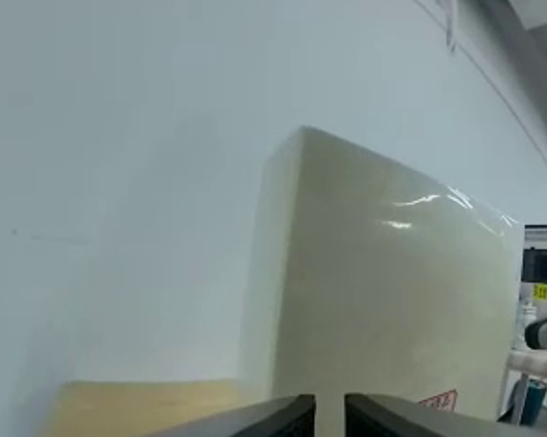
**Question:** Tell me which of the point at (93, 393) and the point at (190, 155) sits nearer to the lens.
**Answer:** the point at (93, 393)

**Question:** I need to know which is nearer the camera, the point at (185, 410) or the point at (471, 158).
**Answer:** the point at (185, 410)

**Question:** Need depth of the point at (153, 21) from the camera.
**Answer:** 53.9 cm

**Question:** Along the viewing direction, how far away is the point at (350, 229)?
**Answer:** 13.0 cm

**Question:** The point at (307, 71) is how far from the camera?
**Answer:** 70.5 cm

